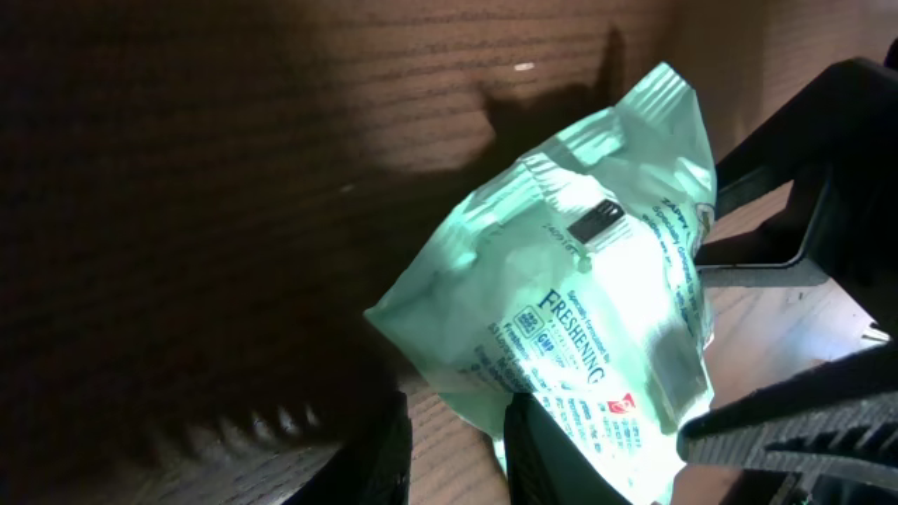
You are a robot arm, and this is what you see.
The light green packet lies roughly 0.032 m from the fingertips.
